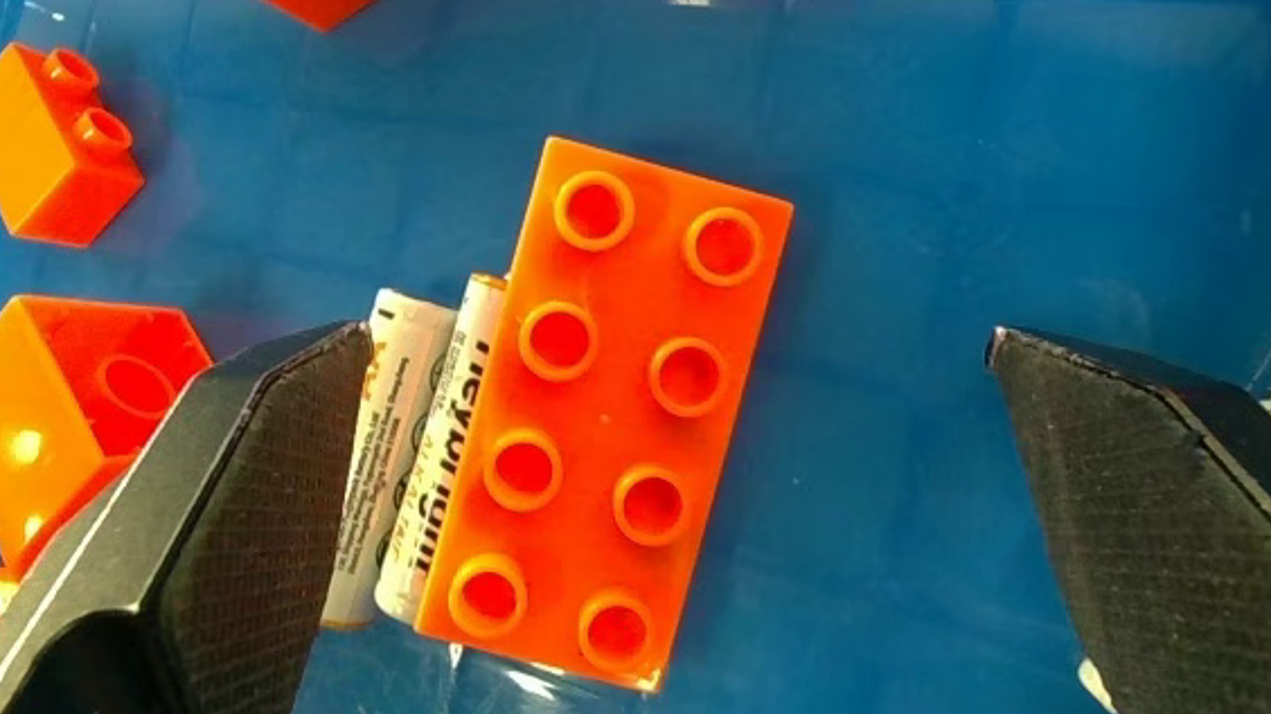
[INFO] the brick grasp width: 3.0 cm
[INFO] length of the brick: 6.1 cm
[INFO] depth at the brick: 10.6 cm
